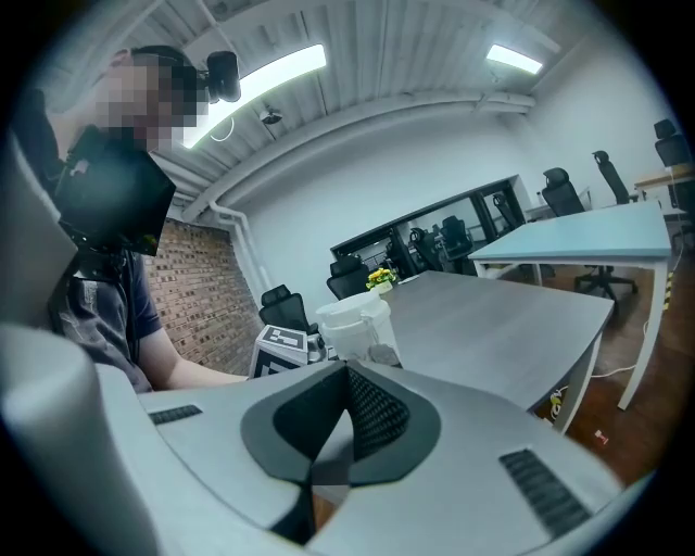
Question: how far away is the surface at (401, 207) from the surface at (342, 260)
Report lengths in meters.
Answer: Approximately 1.055 m.

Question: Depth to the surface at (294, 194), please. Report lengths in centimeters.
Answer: Approximately 208.4 cm.

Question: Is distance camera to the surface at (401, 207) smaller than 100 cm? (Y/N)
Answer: N.

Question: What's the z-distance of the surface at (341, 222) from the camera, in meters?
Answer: Approximately 2.069 m.

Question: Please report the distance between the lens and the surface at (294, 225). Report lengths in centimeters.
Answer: Approximately 211.9 cm.

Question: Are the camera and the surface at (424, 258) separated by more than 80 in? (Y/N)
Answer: N.

